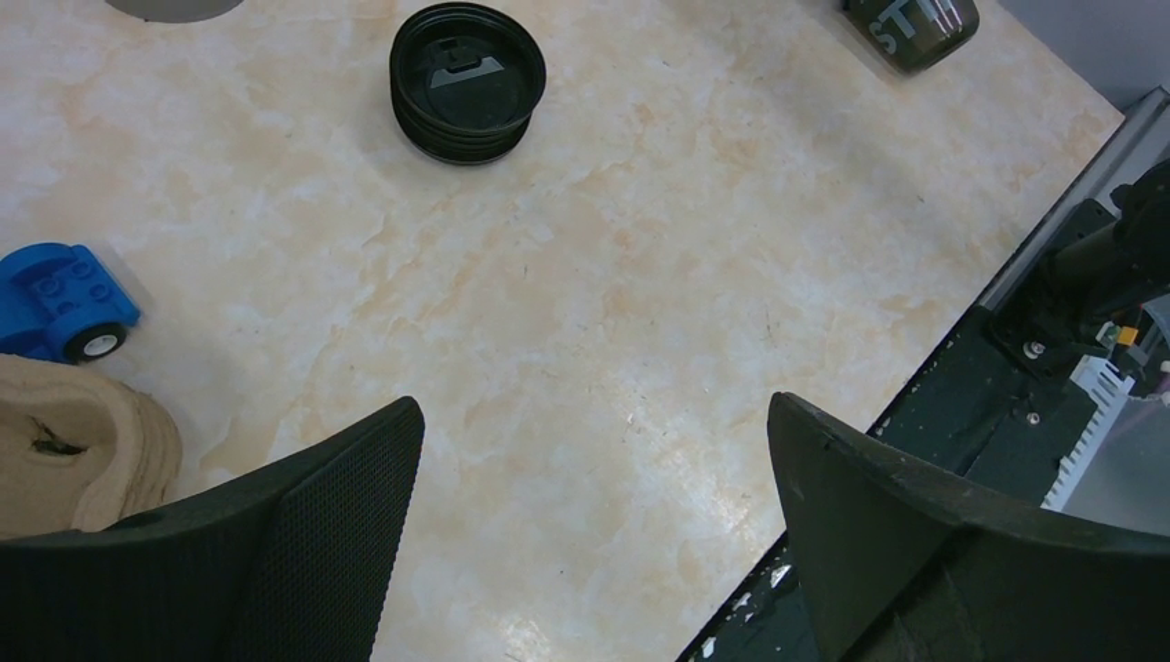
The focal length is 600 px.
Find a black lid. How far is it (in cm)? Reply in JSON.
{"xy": [465, 54], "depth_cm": 37.3}
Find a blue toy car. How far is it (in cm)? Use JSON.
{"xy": [71, 313], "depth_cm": 29.4}
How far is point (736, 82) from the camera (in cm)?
48.7
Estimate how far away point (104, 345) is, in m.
0.310
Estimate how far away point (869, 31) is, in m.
0.525
